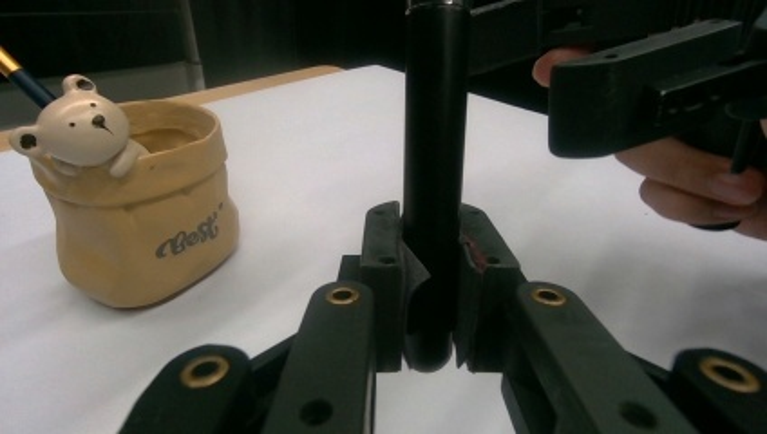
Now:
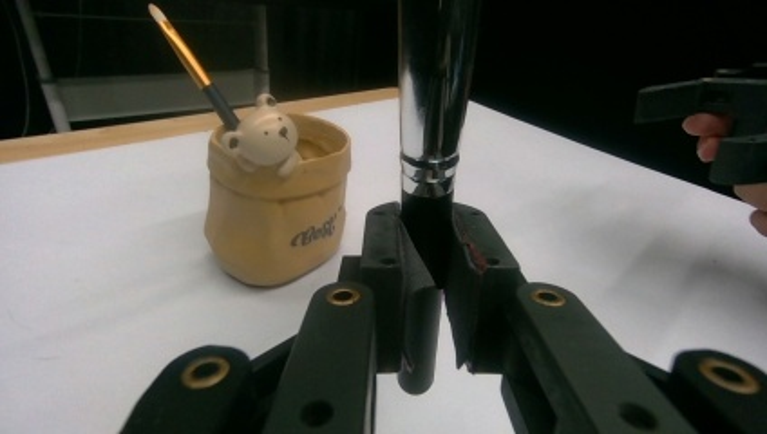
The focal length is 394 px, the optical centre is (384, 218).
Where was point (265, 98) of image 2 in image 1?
[72, 81]
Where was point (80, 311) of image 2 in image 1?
out of view
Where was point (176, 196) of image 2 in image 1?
[40, 211]
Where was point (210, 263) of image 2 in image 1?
[74, 287]
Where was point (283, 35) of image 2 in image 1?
[213, 21]
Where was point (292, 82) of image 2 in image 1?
[230, 71]
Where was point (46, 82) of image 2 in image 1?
out of view
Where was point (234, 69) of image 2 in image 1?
[161, 63]
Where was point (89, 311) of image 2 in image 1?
out of view
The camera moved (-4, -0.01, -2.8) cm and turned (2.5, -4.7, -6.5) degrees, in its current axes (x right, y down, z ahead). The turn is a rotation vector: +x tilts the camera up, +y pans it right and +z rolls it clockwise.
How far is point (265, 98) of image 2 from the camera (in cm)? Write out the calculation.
Same point in image 1: (72, 81)
Lens distortion: small
Corrected for the turn = (72, 81) rotated by (-2.5, 4.7, 6.5) degrees = (140, 77)
Shift in x = 140 − 265 = -125 px
Pixels from centre = 140 − 384 = -244 px
Depth = (focal length × move right − pixels from centre × move ahead) ÷ shift = (394 × (-4) − (-244) × (-2.8)) ÷ (-125) = (-1576 − 683.2) ÷ (-125) = -2259.2 ÷ (-125) = 18.1 cm
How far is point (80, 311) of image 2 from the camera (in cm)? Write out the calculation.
Same point in image 1: out of view, so can't triangulate
Depth ≈ 19.6 cm
